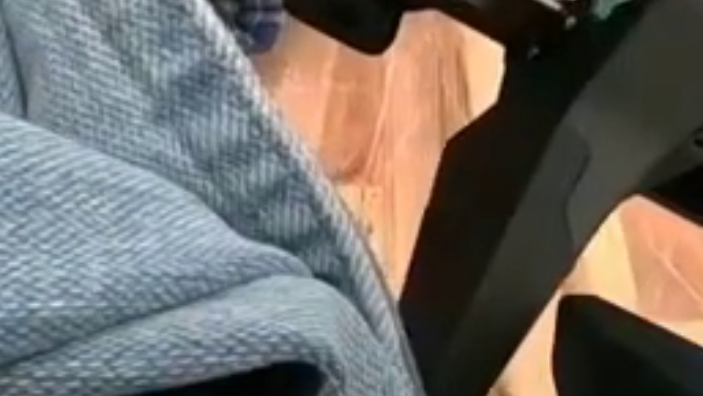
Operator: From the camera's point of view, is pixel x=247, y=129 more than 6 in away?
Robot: no
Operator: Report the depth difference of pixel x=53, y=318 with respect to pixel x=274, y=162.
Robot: -0.8 in
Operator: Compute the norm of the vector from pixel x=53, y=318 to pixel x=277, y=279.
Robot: 1.0 in
